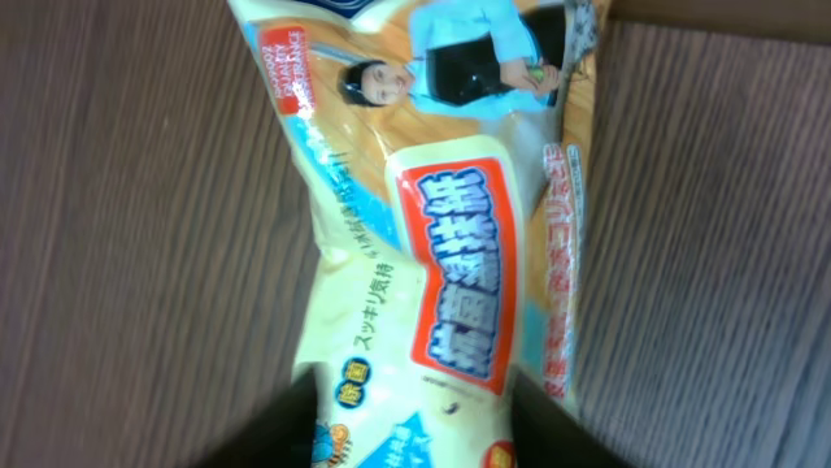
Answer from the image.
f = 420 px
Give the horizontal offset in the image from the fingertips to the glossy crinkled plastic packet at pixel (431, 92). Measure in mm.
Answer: Right: 6 mm
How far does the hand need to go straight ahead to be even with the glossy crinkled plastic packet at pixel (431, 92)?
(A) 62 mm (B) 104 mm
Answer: A
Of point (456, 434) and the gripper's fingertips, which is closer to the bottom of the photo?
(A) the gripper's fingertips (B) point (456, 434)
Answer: B
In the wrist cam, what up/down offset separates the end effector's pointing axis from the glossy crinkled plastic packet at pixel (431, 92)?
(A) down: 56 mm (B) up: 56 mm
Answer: B
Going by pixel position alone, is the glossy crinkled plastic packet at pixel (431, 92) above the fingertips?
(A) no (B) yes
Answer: B
